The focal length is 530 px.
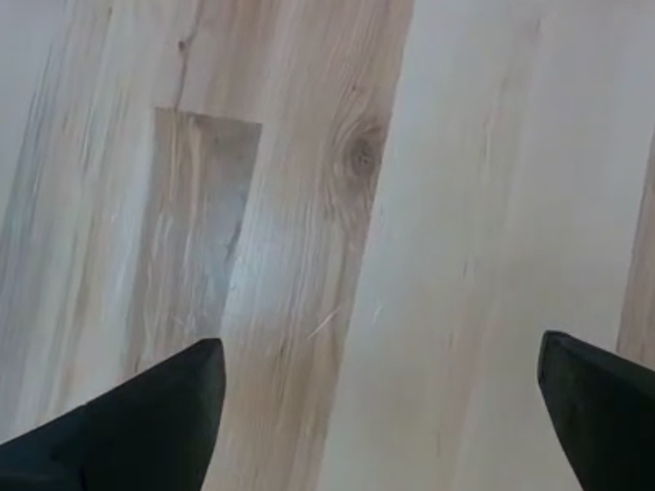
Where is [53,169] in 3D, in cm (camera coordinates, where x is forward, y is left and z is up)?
(19.6, 10.1, 2.8)

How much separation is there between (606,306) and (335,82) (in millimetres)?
119

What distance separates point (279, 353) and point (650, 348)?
123 millimetres

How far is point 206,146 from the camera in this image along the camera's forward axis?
0.629ft

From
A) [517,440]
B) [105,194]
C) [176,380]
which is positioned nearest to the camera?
[176,380]

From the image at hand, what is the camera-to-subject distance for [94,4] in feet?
0.66

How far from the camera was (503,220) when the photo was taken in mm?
180

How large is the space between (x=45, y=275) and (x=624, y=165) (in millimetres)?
206

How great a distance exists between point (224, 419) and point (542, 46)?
169 mm

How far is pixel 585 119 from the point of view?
0.594ft

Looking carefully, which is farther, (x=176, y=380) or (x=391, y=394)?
(x=391, y=394)

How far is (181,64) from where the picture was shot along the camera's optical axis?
196 millimetres

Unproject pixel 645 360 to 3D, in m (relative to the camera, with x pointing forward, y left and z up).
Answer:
(0.172, -0.105, -0.038)

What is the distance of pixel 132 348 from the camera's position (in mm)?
187

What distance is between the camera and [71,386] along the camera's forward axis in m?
0.19

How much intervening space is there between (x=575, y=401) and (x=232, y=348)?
12.1 centimetres

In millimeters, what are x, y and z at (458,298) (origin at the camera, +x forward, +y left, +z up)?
(179, -44, -18)

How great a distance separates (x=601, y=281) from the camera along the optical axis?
0.18 metres

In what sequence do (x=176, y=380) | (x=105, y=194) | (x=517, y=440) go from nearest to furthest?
(x=176, y=380) → (x=517, y=440) → (x=105, y=194)

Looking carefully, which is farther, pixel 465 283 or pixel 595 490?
pixel 465 283

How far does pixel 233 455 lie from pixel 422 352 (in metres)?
0.07

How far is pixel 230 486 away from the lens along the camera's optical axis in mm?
180

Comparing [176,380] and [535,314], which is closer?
[176,380]
